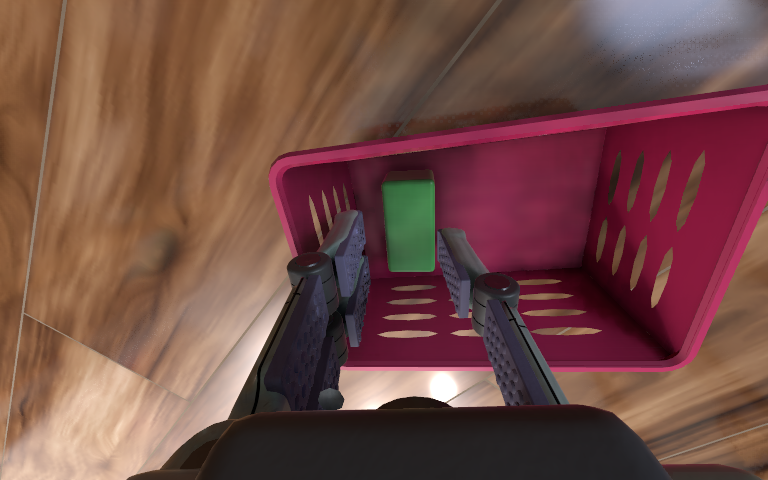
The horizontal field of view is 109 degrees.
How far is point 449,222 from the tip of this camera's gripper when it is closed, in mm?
74

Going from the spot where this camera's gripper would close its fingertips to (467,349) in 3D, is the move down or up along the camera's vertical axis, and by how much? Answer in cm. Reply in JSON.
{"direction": "down", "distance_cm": 5.1}

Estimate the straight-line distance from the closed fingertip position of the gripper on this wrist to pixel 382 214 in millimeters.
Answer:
70

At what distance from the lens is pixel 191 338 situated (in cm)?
28.4

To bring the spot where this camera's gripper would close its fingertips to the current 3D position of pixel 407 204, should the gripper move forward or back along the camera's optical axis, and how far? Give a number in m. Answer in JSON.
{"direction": "forward", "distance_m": 0.025}

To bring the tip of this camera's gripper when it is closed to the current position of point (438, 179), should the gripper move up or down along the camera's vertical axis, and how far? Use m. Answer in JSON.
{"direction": "up", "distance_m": 0.051}

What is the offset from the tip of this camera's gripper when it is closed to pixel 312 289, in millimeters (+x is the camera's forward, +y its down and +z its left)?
(-52, 3, 30)

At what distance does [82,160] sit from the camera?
20.9 centimetres

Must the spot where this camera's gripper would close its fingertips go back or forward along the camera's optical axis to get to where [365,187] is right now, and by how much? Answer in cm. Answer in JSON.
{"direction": "forward", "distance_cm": 5.6}

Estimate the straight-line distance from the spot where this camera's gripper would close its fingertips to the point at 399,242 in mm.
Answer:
38

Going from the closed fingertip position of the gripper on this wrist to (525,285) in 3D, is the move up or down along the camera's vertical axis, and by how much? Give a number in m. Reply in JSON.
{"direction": "down", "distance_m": 0.020}

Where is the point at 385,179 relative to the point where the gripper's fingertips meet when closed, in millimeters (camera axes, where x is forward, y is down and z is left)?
(28, -46, 8)

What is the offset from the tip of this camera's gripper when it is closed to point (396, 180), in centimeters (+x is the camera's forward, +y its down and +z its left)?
(2.3, -4.5, 0.2)

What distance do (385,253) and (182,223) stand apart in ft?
0.543

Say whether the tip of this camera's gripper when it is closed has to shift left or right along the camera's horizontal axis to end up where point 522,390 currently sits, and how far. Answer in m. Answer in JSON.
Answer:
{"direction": "right", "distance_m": 0.023}

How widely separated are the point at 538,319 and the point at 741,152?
0.360 ft

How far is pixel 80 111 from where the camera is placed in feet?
0.631

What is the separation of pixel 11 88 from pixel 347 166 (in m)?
0.240

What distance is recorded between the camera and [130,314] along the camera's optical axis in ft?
0.915

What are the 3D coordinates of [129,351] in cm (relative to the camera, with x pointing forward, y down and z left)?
(30.6, 12.3, 28.1)
